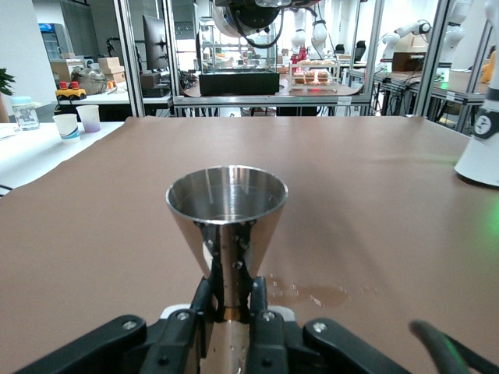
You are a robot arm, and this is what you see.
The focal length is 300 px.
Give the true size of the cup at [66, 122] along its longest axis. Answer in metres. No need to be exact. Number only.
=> 0.09
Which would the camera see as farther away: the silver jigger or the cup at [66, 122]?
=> cup
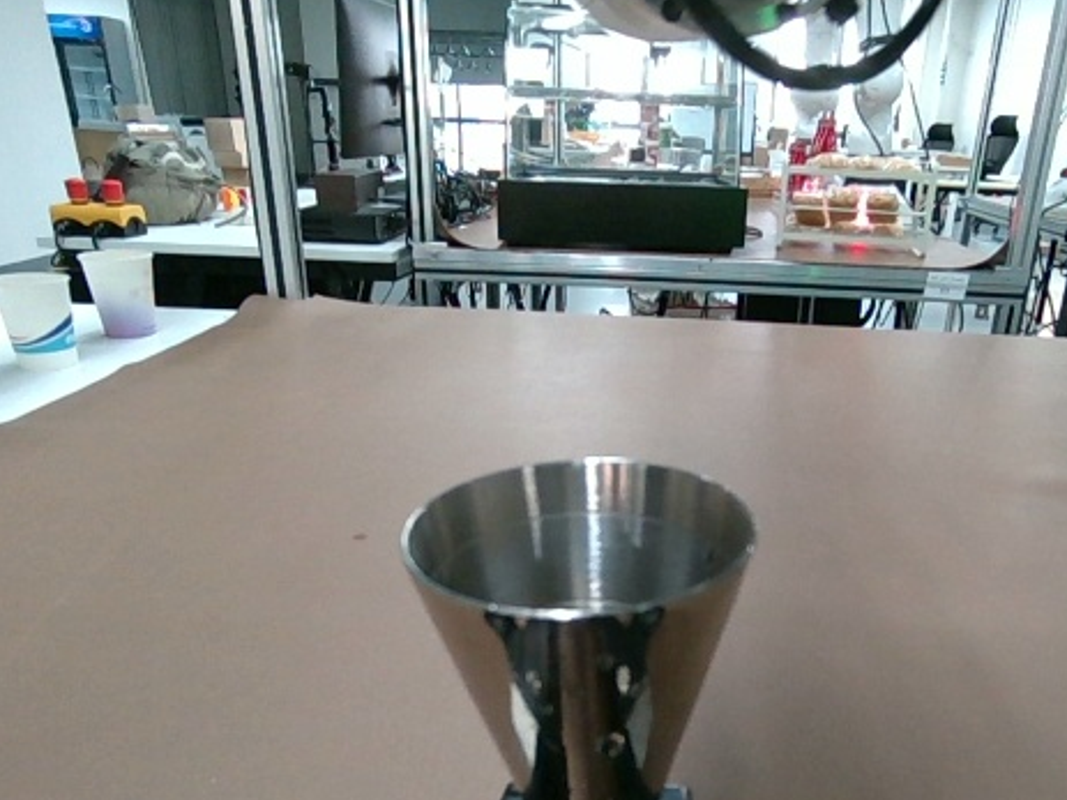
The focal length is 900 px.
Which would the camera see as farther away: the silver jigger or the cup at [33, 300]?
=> cup
